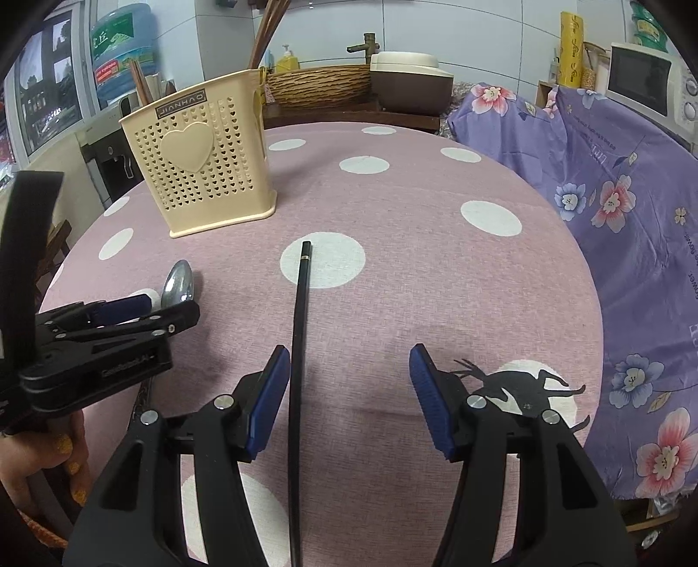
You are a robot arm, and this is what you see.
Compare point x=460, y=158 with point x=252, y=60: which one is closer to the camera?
Point x=252, y=60 is nearer the lens.

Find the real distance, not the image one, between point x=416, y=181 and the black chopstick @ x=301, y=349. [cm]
~25.3 centimeters

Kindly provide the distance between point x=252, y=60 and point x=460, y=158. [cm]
About 33.1 centimeters, straight-line.

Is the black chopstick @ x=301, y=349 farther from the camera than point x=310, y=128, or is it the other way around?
The farther one is point x=310, y=128.

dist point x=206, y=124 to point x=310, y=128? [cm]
39.9 centimeters or so.

